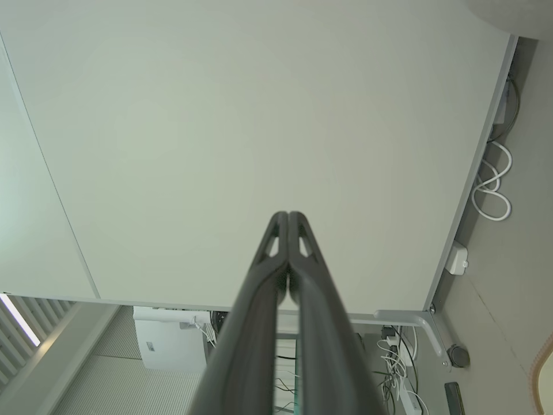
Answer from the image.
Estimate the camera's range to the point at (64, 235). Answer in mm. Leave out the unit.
925
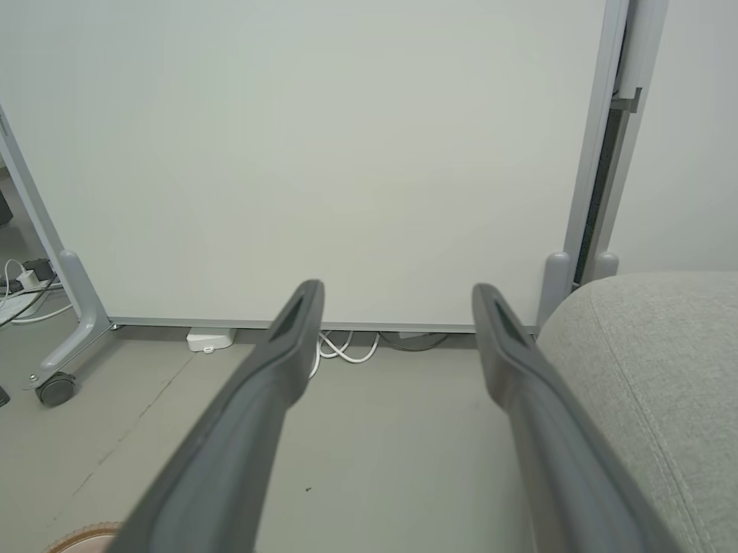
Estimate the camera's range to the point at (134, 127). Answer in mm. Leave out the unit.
643
